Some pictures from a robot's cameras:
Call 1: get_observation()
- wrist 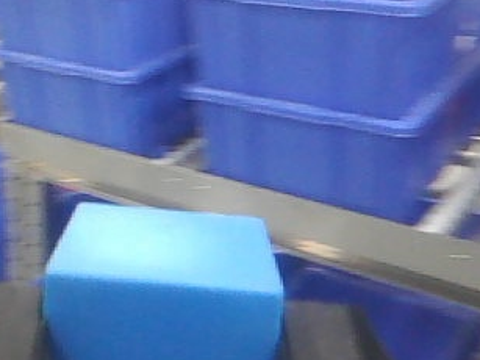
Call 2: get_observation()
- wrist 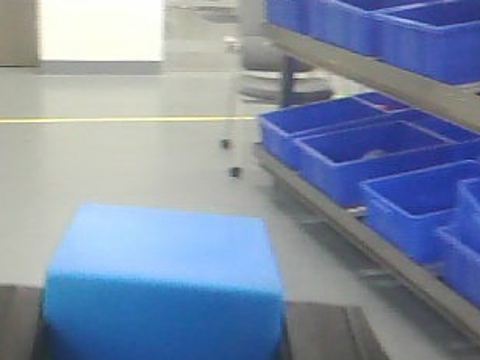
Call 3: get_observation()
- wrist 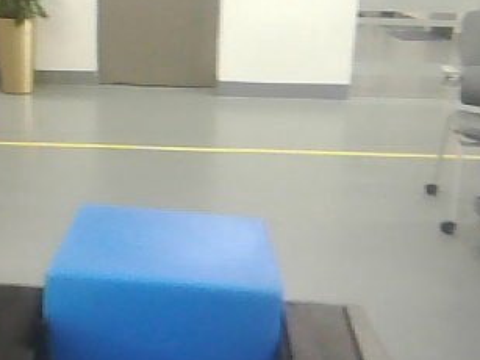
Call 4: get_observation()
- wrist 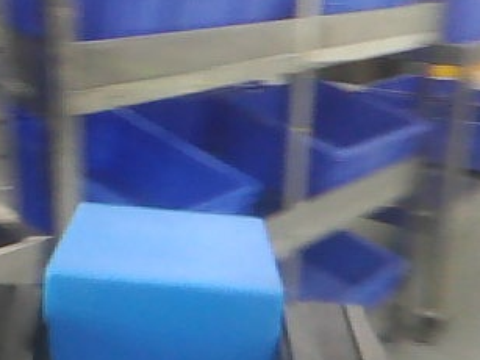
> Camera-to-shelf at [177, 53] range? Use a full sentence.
The shelf at [177, 53] appears at a camera distance of 1171 millimeters.
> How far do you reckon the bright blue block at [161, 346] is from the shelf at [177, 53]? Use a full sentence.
Between the bright blue block at [161, 346] and the shelf at [177, 53], the distance is 1090 millimeters.
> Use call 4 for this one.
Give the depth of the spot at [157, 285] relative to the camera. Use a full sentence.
By my estimate, the spot at [157, 285] is 104 millimeters from the camera.
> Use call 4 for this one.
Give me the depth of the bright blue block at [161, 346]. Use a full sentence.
The depth of the bright blue block at [161, 346] is 105 millimeters.
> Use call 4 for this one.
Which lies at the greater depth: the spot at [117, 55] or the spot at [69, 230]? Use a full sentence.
Of the spot at [117, 55] and the spot at [69, 230], the one farther from the camera is the spot at [117, 55].
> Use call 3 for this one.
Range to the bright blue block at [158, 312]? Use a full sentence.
The camera is separated from the bright blue block at [158, 312] by 104 millimeters.
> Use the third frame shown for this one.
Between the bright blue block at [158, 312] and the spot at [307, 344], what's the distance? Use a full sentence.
The distance of the bright blue block at [158, 312] from the spot at [307, 344] is about 20 millimeters.
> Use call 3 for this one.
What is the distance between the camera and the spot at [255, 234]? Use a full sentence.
By my estimate, the spot at [255, 234] is 120 millimeters from the camera.
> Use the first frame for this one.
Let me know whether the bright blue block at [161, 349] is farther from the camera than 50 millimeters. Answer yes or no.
Yes
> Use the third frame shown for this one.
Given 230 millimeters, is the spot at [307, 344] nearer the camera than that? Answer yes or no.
Yes
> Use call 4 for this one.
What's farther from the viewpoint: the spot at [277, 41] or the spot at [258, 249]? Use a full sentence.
For the spot at [277, 41] versus the spot at [258, 249], the deeper object is the spot at [277, 41].
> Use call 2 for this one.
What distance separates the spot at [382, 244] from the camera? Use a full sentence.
The photo places the spot at [382, 244] at a depth of 2413 millimeters.
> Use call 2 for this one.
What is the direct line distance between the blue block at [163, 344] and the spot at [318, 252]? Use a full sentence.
Between the blue block at [163, 344] and the spot at [318, 252], the distance is 2723 millimeters.
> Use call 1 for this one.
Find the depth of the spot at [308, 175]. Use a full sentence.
The z-distance from the camera to the spot at [308, 175] is 1079 millimeters.
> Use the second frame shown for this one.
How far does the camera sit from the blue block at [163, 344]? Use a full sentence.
The camera is separated from the blue block at [163, 344] by 104 millimeters.
